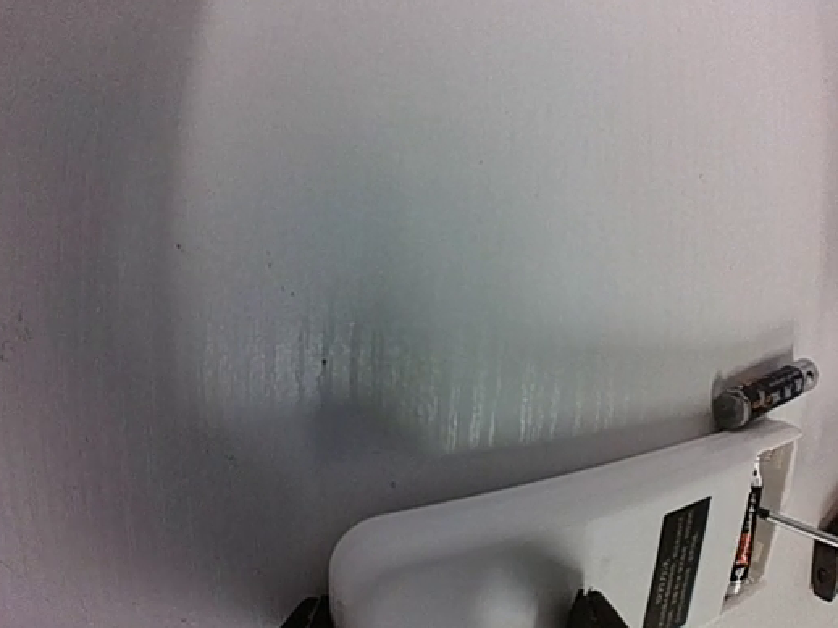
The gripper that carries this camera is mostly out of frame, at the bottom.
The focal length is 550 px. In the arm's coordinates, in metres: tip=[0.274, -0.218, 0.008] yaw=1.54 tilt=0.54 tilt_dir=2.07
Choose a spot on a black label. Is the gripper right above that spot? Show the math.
Black label: at (683, 528)
Where the gripper would land: (450, 624)
Error right in the picture ≈ 0.052 m
Error up in the picture ≈ 0.010 m
Picture right, in the arm's axes = (cos(yaw), sin(yaw)) = (cos(1.54), sin(1.54)) = (0.031, 1.000)
Picture up, in the arm's axes = (-sin(yaw), cos(yaw)) = (-1.000, 0.031)
Move = error right × picture right + error up × picture up = 0.052 × (0.031, 1.000) + 0.010 × (-1.000, 0.031) = (-0.008, 0.052) m
Goal = tip + move = (0.274, -0.218) + (-0.008, 0.052) = (0.266, -0.166) m
Distance to move = √((-0.008)² + 0.052²) = 0.053 m
Lined up (within 0.02 m)? 0.053 ≥ 0.02, so no
